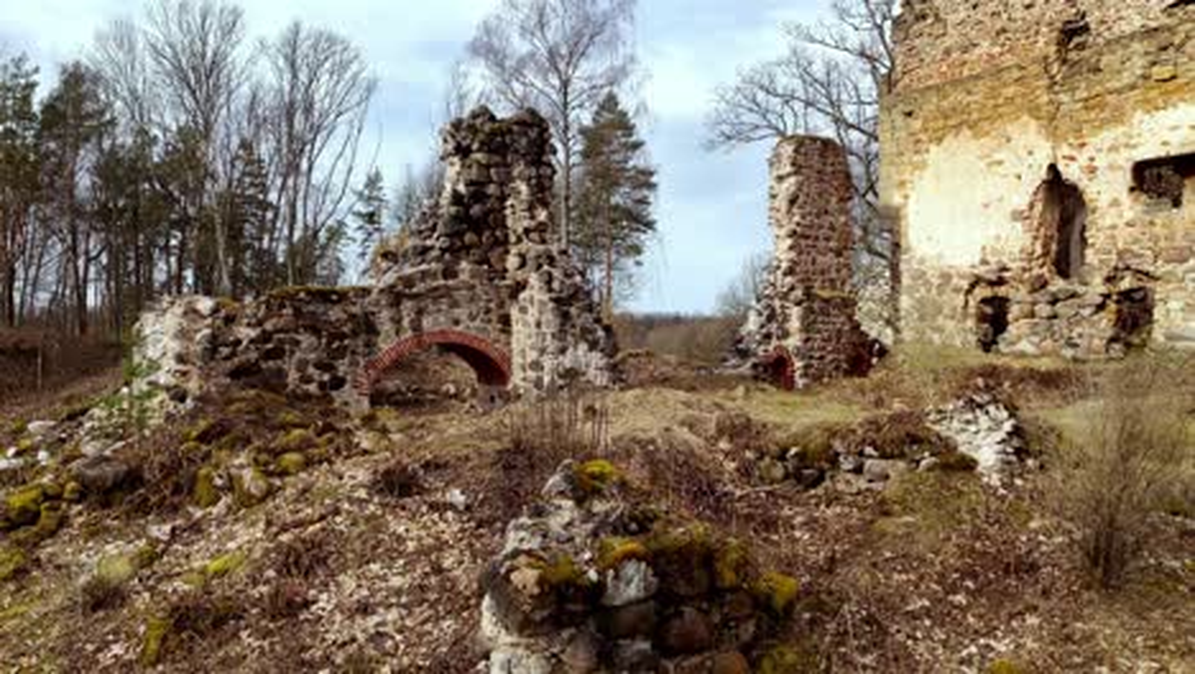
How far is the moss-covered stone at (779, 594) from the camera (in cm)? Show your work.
Edge pixels: (761, 574), (791, 607)
Actual size ≈ 24.6 cm
Size in the image = √((791 − 761)² + (607 − 574)²) = 45 px
Focal length ≈ 880 px
Distance = focal length × actual size ÷ size in the image = 880 × 24.6 ÷ 45 = 481.1 cm
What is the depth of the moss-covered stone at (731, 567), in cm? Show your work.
Edge pixels: (731, 539), (731, 588)
Actual size ≈ 25.6 cm
Size in the image = 588 − 539 = 49 px
Distance = focal length × actual size ÷ size in the image = 880 × 25.6 ÷ 49 = 459.8 cm
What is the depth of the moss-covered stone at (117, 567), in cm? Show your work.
Edge pixels: (93, 574), (137, 570)
Actual size ≈ 31.2 cm
Size in the image = √((137 − 93)² + (574 − 570)²) = 44 px
Distance = focal length × actual size ÷ size in the image = 880 × 31.2 ÷ 44 = 624.0 cm
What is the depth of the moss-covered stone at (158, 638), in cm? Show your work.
Edge pixels: (162, 617), (146, 665)
Actual size ≈ 30.6 cm
Size in the image = √((162 − 146)² + (665 − 617)²) = 51 px
Distance = focal length × actual size ÷ size in the image = 880 × 30.6 ÷ 51 = 528.0 cm
